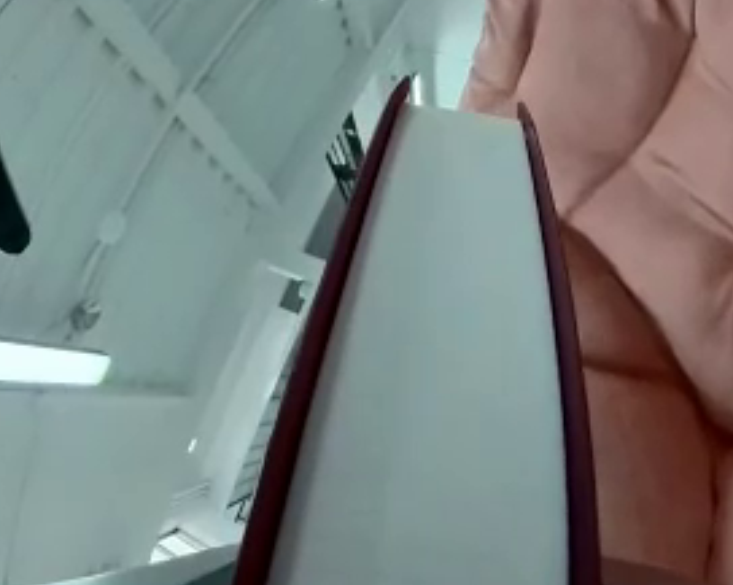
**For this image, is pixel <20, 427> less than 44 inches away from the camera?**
No.

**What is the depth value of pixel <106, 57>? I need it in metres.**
1.925 metres from the camera.

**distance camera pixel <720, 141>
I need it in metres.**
0.263 metres.

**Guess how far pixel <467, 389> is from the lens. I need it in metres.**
Maybe 0.090 metres.

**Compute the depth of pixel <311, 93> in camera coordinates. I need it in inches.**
Pixel <311, 93> sits about 157.9 inches away.

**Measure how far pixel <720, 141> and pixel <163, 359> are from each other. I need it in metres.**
It comes to 3.779 metres.

